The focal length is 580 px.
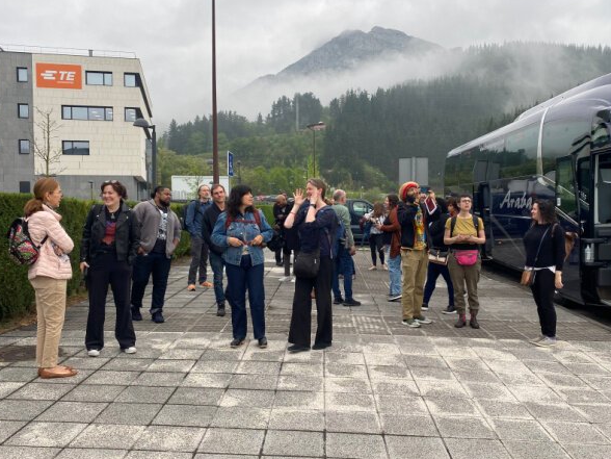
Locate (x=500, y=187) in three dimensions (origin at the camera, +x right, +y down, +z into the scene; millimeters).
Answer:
(4629, -986, 13509)

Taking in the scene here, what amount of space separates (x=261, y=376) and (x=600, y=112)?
5.69 meters

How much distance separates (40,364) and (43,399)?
2.44 ft

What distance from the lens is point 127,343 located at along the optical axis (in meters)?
6.10

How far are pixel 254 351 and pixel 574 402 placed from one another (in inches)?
125

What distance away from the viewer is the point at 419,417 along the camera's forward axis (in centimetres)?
429

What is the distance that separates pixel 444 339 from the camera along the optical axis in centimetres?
681

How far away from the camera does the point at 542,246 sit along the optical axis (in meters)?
6.53

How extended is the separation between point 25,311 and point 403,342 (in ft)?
16.6

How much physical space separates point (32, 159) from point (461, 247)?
47627 millimetres

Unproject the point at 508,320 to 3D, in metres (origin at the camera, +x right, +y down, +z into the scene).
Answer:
(2.92, 1.30, 8.15)

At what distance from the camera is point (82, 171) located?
158 feet

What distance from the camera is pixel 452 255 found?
7601 mm

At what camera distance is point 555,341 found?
6675 mm

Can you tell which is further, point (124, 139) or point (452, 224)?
point (124, 139)

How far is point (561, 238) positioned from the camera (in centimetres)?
648

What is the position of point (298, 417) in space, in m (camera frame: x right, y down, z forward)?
(-0.05, 1.40, 4.27)

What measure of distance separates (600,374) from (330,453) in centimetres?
325

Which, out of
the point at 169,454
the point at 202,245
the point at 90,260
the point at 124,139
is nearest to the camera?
the point at 169,454

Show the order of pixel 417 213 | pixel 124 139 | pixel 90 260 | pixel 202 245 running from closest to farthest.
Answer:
pixel 90 260
pixel 417 213
pixel 202 245
pixel 124 139

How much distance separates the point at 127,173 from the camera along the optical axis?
160 feet

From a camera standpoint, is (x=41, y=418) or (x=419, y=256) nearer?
(x=41, y=418)

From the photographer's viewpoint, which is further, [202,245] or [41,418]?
[202,245]
